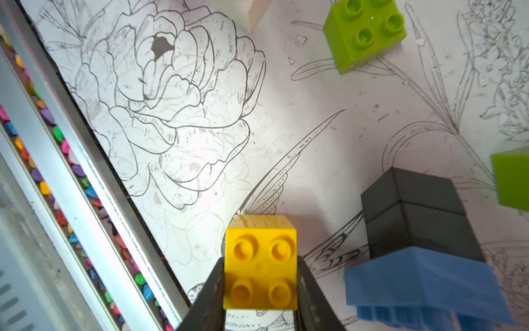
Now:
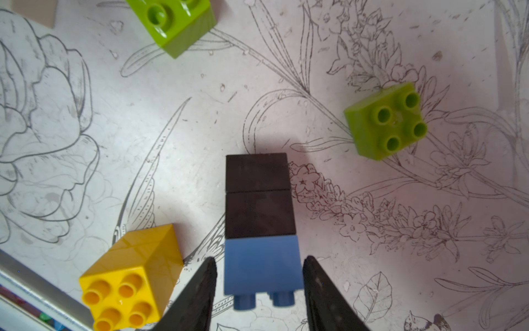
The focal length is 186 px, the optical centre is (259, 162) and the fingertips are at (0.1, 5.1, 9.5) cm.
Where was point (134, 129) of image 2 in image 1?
[285, 125]
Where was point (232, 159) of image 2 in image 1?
[402, 171]
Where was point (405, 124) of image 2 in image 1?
out of view
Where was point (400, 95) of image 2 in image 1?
out of view
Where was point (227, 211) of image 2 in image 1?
[401, 219]
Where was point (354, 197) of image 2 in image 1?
[486, 249]
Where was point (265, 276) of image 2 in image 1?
[462, 297]
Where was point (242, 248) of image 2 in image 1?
[430, 259]
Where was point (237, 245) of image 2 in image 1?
[424, 255]
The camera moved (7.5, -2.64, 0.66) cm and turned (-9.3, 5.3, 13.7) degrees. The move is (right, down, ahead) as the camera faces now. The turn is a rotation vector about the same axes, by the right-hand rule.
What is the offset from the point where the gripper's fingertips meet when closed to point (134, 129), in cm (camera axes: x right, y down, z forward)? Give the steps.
In image 1: (285, 125)
Lens distortion: small
Corrected for the turn = (285, 125) rotated by (9.3, -5.3, -13.7) degrees = (255, 90)
Parallax in x = 255 − 134 = 121 px
Pixels from centre = 255 − 259 = -4 px
Depth = (focal length × move right − pixels from centre × move ahead) ÷ parallax = (186 × 7.5 − (-4) × 0.66) ÷ 121 = (1395 − (-2.64)) ÷ 121 = 1397.64 ÷ 121 = 11.6 cm
Right of the camera ≈ -7.8 cm
Down from the camera ≈ -1.9 cm
Offset = (right, down, depth) − fingertips = (-7.8, -1.9, 11.6) − (0.1, 5.1, 9.5) = (-7.9, -7.0, 2.1) cm
If I closed now, would that point be between the fingertips? no
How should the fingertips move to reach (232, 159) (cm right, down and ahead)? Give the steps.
In image 1: (402, 171)
Lens distortion: small
Corrected for the turn = (402, 171) rotated by (9.3, -5.3, -13.7) degrees = (374, 111)
Parallax in x = 374 − 232 = 142 px
Pixels from centre = 374 − 259 = 115 px
Depth = (focal length × move right − pixels from centre × move ahead) ÷ parallax = (186 × 7.5 − 115 × 0.66) ÷ 142 = (1395 − 75.9) ÷ 142 = 1319.1 ÷ 142 = 9.3 cm
Right of the camera = (x − centre x) × depth ÷ focal length = (232 − 259) × 9.3 ÷ 186 = -1.4 cm
Down from the camera = (y − centre y) × depth ÷ focal length = (159 − 162) × 9.3 ÷ 186 = -0.2 cm
Offset = (right, down, depth) − fingertips = (-1.4, -0.2, 9.3) − (0.1, 5.1, 9.5) = (-1.5, -5.3, -0.2) cm
If I closed now, would that point be between the fingertips? no
